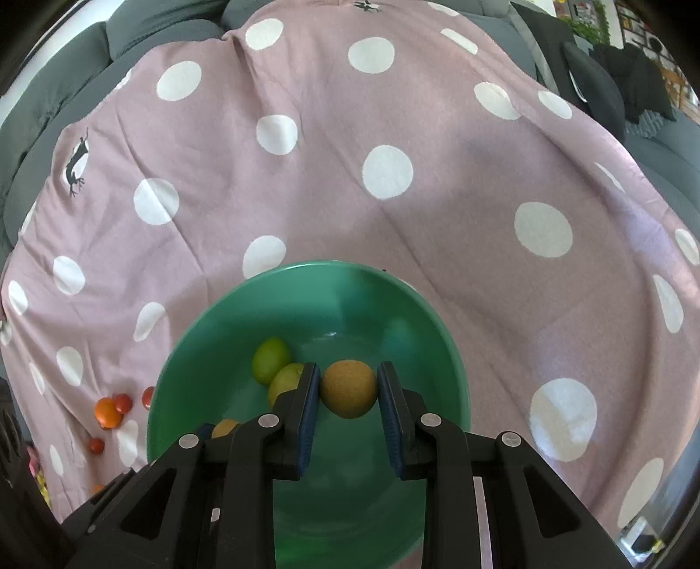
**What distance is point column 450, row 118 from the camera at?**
Approximately 25.5 centimeters.

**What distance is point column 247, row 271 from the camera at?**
Approximately 34.1 centimeters.

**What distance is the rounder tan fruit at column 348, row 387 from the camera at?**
Approximately 10.4 centimeters.

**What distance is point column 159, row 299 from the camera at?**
Approximately 33.2 centimeters.

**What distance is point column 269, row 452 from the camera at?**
Approximately 6.7 centimeters.

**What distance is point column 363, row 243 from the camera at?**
Approximately 31.3 centimeters.

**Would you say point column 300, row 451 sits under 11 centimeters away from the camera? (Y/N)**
Y

